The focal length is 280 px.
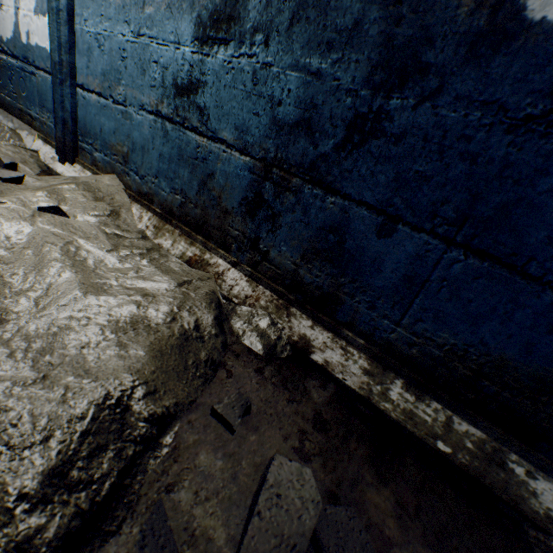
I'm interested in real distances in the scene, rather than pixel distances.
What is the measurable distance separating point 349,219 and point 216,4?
98 centimetres

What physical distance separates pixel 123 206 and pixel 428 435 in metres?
1.80

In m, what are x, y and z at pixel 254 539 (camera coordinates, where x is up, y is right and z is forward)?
(-0.52, -0.04, 0.55)

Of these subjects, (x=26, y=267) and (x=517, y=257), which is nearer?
(x=517, y=257)

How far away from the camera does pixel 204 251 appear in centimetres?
138

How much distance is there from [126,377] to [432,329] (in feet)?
2.97

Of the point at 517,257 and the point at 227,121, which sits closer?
the point at 517,257

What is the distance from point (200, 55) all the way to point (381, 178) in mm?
945

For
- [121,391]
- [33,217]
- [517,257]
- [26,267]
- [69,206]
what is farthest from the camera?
[69,206]

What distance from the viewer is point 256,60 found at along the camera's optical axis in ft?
3.36

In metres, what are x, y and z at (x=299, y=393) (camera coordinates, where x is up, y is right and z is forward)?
(-0.40, 0.08, 0.95)

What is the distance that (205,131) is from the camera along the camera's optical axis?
1.24 m

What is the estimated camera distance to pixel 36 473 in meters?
0.51

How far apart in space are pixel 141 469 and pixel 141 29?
1.79 m

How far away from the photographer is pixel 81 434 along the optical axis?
1.90ft

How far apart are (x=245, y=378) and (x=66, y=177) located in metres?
1.74

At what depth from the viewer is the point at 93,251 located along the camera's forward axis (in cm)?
116

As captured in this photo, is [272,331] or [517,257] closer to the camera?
[517,257]

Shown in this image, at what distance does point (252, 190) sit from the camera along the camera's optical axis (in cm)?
117

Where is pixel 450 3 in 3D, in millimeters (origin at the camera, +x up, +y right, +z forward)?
(687, 437, 694)

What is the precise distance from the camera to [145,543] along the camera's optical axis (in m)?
0.49

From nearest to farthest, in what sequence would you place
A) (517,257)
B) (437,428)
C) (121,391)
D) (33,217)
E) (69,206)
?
(121,391), (517,257), (437,428), (33,217), (69,206)

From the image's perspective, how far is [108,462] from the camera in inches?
22.7
